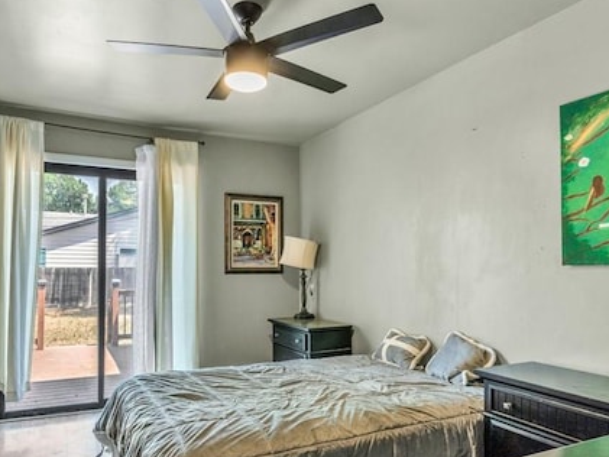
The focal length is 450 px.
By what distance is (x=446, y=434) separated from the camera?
2.21 meters

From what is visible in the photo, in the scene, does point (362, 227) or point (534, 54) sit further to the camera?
point (362, 227)

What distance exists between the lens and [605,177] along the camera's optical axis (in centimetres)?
237

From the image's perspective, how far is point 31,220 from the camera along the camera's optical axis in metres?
3.65

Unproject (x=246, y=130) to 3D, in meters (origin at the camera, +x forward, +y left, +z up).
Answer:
(4.56, 0.60, 0.97)

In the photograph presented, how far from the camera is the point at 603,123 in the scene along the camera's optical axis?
7.82ft

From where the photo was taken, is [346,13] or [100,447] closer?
[346,13]

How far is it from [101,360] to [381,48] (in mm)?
3553

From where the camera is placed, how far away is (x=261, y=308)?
478cm

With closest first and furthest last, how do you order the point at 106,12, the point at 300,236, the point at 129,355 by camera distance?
1. the point at 106,12
2. the point at 129,355
3. the point at 300,236

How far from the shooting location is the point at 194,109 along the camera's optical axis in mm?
3892

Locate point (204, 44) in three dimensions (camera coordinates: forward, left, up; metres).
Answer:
(2.79, 0.62, 1.13)

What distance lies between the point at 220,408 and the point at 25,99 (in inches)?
121

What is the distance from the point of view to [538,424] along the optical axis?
6.82 feet

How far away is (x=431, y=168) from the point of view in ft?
11.1

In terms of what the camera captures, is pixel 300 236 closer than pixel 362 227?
No

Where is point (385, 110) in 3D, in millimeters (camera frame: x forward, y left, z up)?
(3862, -652, 965)

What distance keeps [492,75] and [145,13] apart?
210cm

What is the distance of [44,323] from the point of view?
154 inches

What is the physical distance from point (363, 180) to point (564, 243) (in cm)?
187

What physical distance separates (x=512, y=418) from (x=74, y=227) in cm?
377

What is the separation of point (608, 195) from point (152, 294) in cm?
347

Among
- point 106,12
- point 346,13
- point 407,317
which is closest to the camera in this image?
point 346,13
